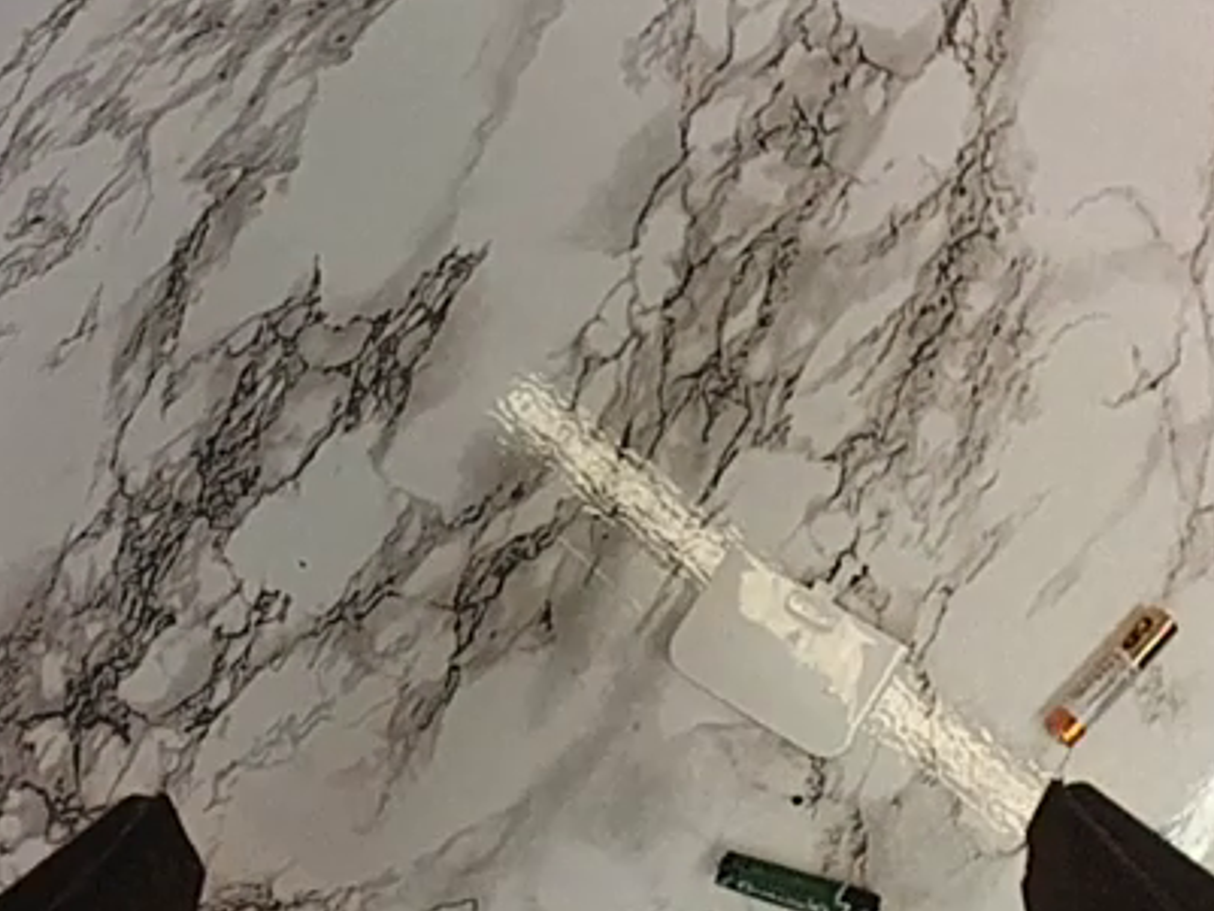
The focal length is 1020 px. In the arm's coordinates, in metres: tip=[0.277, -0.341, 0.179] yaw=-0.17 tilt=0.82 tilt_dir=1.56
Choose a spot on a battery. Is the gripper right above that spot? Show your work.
Battery: at (809, 894)
Spot straight below the gripper: (724, 778)
Offset right in the picture ≈ 0.022 m
Offset up in the picture ≈ -0.032 m
Picture right, in the arm's axes = (cos(yaw), sin(yaw)) = (cos(-0.17), sin(-0.17)) = (0.986, -0.169)
Picture up, in the arm's axes = (-sin(yaw), cos(yaw)) = (0.169, 0.986)
Move = offset right · picture right + offset up · picture up = 0.022 · (0.986, -0.169) + (-0.032) · (0.169, 0.986) = (0.016, -0.035) m
Target = tip + move = (0.277, -0.341) + (0.016, -0.035) = (0.293, -0.376) m
Length of the move = √(0.016² + (-0.035)²) = 0.038 m
Lined up (within 0.02 m)? 0.038 ≥ 0.02, so no
